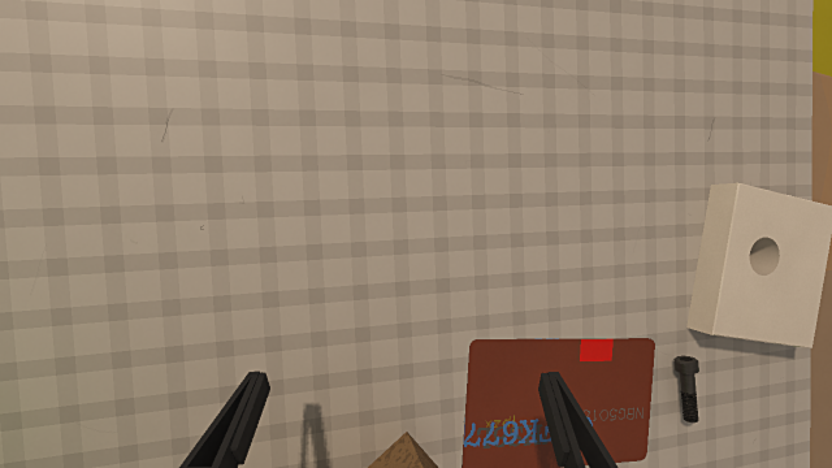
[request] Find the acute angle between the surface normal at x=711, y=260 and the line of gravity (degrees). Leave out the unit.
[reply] 90
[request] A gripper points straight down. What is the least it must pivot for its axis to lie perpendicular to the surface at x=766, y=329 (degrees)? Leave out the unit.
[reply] 0
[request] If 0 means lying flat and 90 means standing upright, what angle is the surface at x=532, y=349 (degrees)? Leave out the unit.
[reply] 0
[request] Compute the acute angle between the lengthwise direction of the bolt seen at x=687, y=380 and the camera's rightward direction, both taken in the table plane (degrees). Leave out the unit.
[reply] 83
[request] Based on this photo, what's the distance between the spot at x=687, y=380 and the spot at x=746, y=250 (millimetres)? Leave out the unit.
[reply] 61
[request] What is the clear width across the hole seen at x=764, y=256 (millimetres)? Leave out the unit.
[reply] 17
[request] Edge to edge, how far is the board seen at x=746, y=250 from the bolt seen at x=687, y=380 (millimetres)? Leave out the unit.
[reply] 12
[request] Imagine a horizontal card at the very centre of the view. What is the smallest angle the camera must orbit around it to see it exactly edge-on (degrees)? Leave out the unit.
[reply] 76
